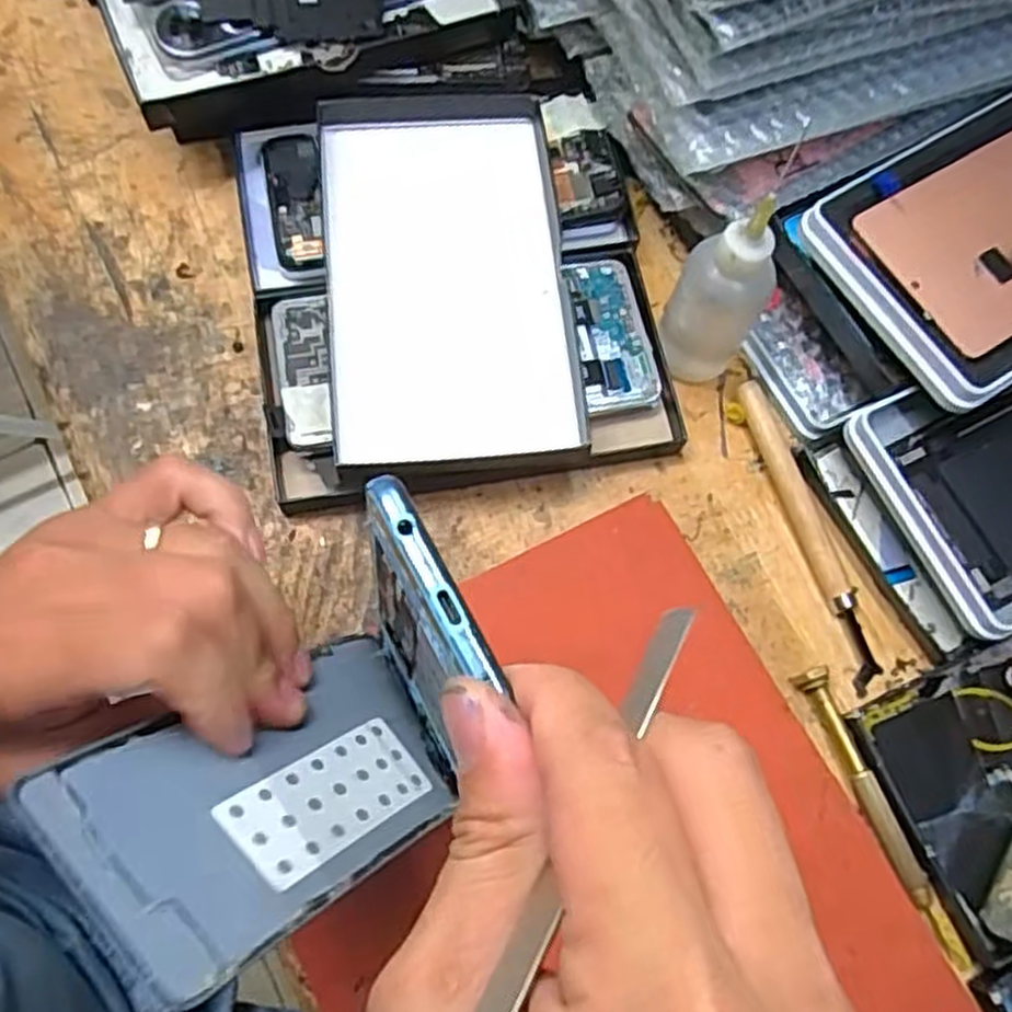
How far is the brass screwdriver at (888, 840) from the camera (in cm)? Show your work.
Opposite edges: (806, 671), (973, 978)
Actual span parallel to the image plane ≈ 13.2 cm
Apparent span = √((973 - 806)² + (978 - 671)²) = 349 px
Focal length ≈ 870 px
Depth = focal length × actual span / apparent span = 870 × 13.2 / 349 = 32.9 cm
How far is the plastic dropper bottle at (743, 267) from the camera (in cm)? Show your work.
Opposite edges: (807, 120), (678, 380)
Actual span parallel to the image plane ≈ 11.3 cm
Apparent span = √((807 - 678)² + (380 - 120)²) = 290 px
Depth = focal length × actual span / apparent span = 870 × 11.3 / 290 = 33.9 cm
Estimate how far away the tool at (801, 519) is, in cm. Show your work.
Opposite edges: (749, 379), (872, 681)
Actual span parallel to the image plane ≈ 13.7 cm
Apparent span = √((872 - 749)² + (681 - 379)²) = 326 px
Depth = focal length × actual span / apparent span = 870 × 13.7 / 326 = 36.6 cm
